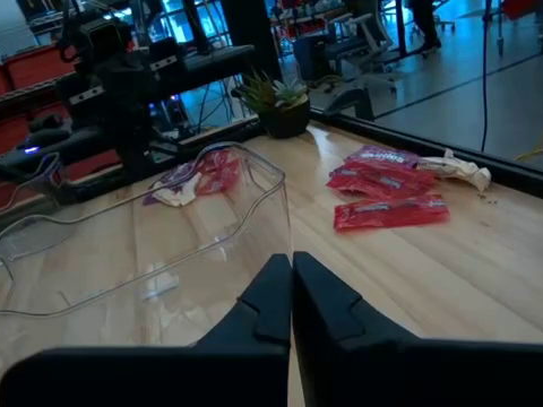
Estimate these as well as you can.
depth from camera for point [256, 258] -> Around 38.4 cm
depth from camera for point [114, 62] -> Around 49.9 cm
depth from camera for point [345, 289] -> Around 8.1 cm
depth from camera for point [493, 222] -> Around 34.3 cm
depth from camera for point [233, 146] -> Around 69.6 cm
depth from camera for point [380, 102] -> Around 395.3 cm
